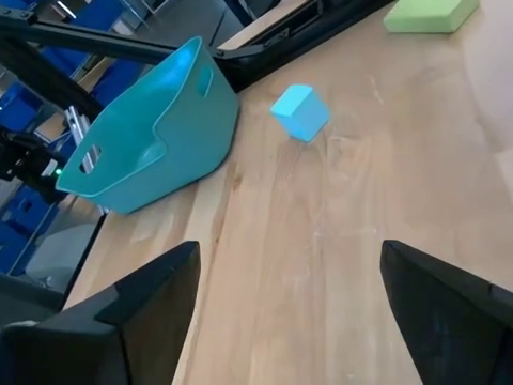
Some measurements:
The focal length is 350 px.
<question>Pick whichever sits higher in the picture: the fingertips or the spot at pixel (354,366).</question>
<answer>the fingertips</answer>
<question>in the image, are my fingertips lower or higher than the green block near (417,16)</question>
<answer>lower</answer>
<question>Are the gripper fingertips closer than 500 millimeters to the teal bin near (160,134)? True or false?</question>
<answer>true</answer>
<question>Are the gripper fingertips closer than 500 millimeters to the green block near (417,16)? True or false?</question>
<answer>true</answer>
